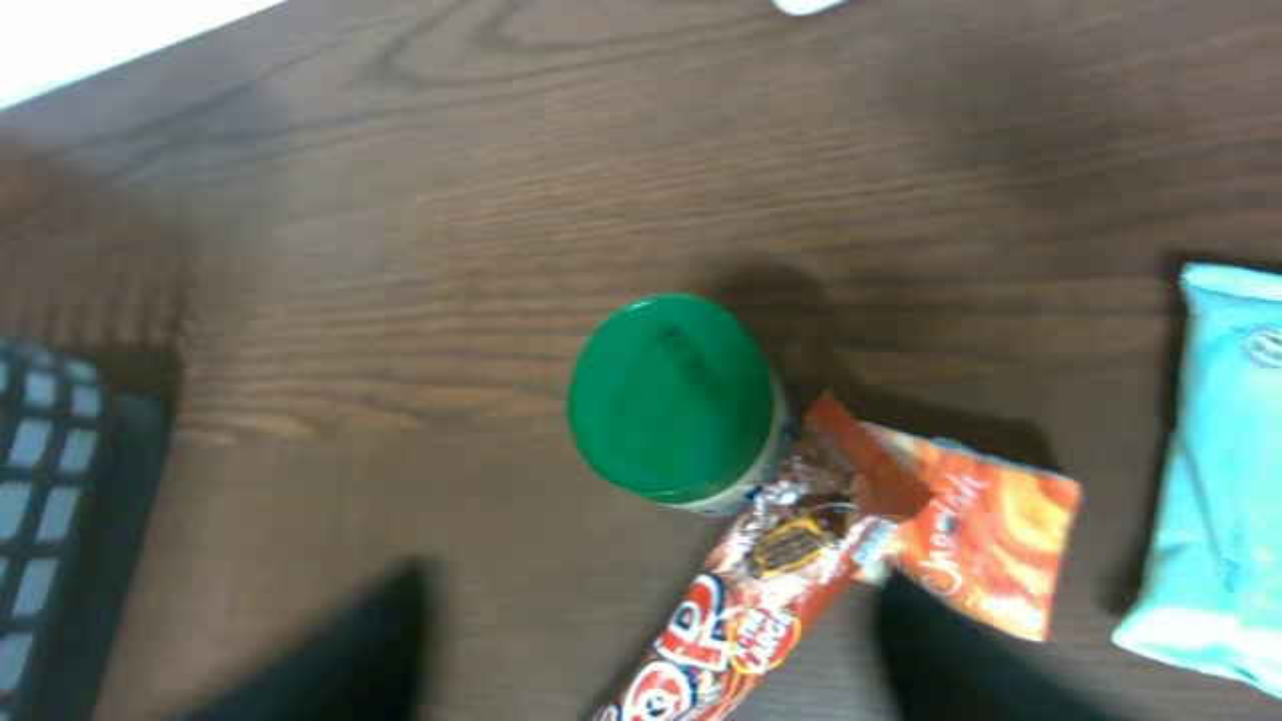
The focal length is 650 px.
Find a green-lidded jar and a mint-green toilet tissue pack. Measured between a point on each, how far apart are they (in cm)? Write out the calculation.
Green-lidded jar: at (678, 403), depth: about 20.6 cm
Mint-green toilet tissue pack: at (1204, 619), depth: about 19.2 cm
Gap across the image: about 16.9 cm
Depth gap = 20.6 - 19.2 = 1.4 cm
Total distance = sqrt(gap across the image^2 + depth gap^2) = sqrt(16.9^2 + 1.4^2) = 17.0 cm
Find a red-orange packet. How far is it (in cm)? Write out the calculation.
Position in the image: (812, 529)
Edge pixels: (709, 555), (807, 624)
Apparent span = sqrt((807 - 709)^2 + (624 - 555)^2) = 120 px
Actual span: about 4.1 cm
Distance = focal length * actual span / apparent span = 650 * 4.1 / 120 = 22.2 cm
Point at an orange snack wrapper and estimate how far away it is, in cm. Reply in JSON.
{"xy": [982, 541], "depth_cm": 21.1}
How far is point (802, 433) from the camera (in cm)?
23.7
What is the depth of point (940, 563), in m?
0.215
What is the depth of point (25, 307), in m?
0.512
